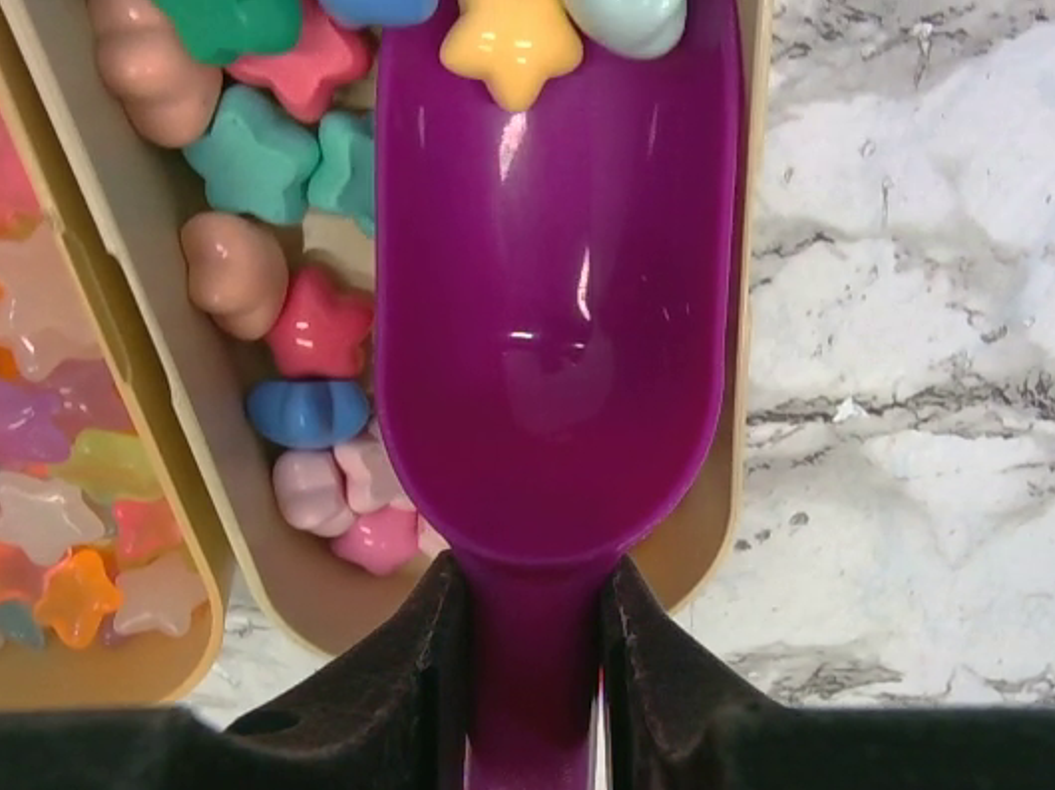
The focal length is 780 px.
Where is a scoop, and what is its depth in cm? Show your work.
Location: (558, 233)
Endpoints: (394, 459), (700, 462)
Size in pixels = sqrt((700 - 394)**2 + (462 - 459)**2) = 306 px
Actual size ~ 5.0 cm
Distance = focal length * actual size / size in pixels = 780 * 5.0 / 306 = 12.7 cm
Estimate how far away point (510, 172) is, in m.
0.13
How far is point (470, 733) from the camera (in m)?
0.12
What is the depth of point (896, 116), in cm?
16.9
